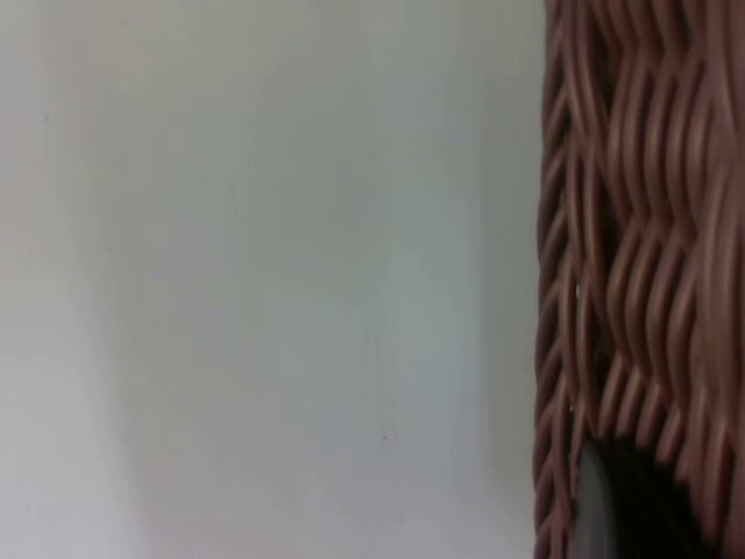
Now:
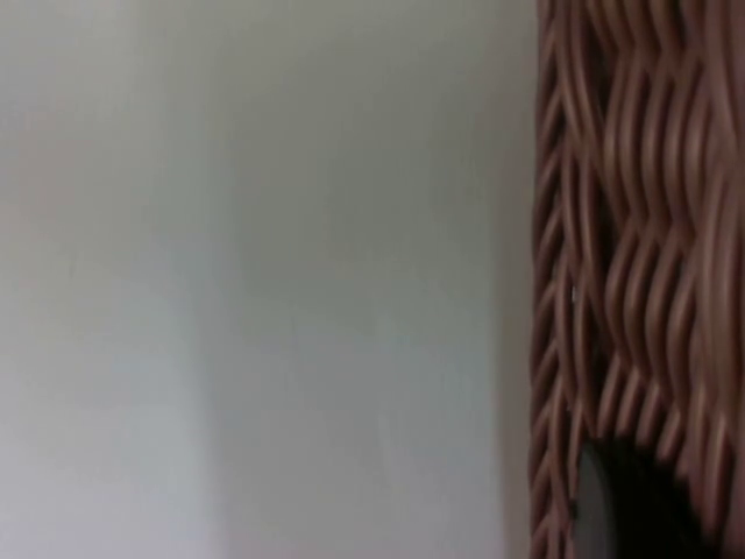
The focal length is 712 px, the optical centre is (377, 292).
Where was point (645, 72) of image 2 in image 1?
moved
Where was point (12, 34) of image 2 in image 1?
out of view
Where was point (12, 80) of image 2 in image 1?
out of view
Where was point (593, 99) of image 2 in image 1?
moved
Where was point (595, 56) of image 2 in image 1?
moved
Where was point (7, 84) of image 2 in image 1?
out of view
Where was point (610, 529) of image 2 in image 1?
on the gripper
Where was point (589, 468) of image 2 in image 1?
on the gripper
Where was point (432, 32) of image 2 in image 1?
out of view
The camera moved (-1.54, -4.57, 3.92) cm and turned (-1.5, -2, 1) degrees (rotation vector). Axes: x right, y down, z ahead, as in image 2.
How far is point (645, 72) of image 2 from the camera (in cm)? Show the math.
Match in image 1: it moved, so can't triangulate
Estimated depth ≈ 12.9 cm
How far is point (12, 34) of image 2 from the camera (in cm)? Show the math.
Match in image 1: out of view, so can't triangulate
Estimated depth ≈ 13.7 cm
